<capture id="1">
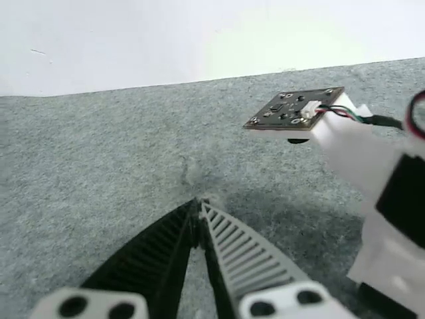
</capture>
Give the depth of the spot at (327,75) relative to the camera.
41.4 cm
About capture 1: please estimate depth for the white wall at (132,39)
43.9 cm
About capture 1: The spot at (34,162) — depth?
37.3 cm
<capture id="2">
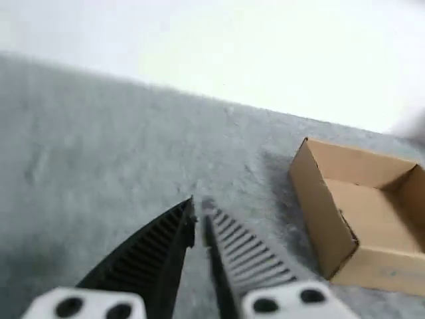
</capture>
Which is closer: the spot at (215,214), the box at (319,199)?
the spot at (215,214)
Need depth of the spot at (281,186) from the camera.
34.2 cm
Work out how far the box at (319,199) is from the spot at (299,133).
18.4 cm
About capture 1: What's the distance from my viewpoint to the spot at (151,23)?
42.1 cm
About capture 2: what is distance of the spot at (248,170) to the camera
35.0 cm
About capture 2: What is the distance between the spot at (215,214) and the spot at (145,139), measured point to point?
24.8 cm
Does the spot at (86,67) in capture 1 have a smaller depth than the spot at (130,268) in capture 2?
nope
